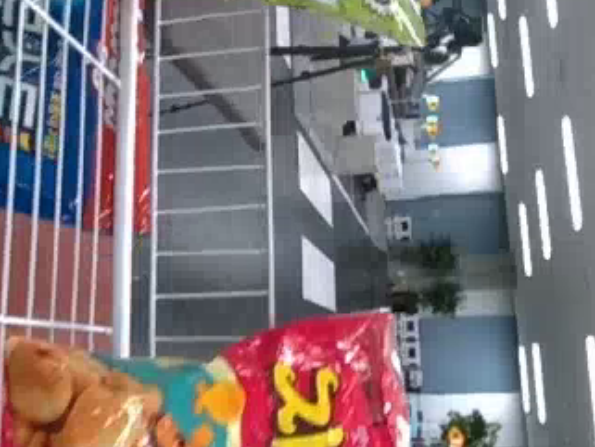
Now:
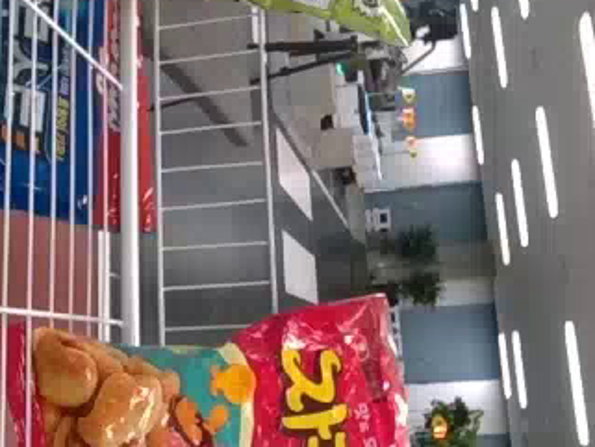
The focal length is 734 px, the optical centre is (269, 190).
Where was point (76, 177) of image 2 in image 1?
[65, 176]
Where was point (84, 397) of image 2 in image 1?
[57, 413]
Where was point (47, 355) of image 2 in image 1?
[19, 366]
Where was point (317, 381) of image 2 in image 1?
[312, 401]
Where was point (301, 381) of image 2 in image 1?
[294, 401]
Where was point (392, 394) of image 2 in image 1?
[393, 416]
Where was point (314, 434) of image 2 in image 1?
out of view
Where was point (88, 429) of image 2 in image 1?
out of view
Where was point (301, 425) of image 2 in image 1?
out of view
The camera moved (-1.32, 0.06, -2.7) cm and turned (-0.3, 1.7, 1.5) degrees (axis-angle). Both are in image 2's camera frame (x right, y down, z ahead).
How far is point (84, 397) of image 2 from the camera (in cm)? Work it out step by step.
Same point in image 1: (57, 413)
Lens distortion: small
Corrected for the turn = (57, 413) rotated by (0.3, -1.7, -1.5) degrees = (39, 417)
Parallax in x = 39 - 84 = -45 px
Pixels from centre = 39 - 269 = -230 px
Depth = (focal length * move right - pixels from centre * move ahead) / parallax = (734 * (-1.32) - (-230) * (-2.7)) / (-45) = (-968.88 - 621) / (-45) = -1589.88 / (-45) = 35.3 cm
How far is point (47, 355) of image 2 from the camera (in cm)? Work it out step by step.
Same point in image 1: (19, 366)
Lens distortion: small
Corrected for the turn = (19, 366) rotated by (0.3, -1.7, -1.5) degrees = (-1, 371)
Parallax in x = -1 - 47 = -48 px
Pixels from centre = -1 - 269 = -270 px
Depth = (focal length * move right - pixels from centre * move ahead) / parallax = (734 * (-1.32) - (-270) * (-2.7)) / (-48) = (-968.88 - 729) / (-48) = -1697.88 / (-48) = 35.4 cm
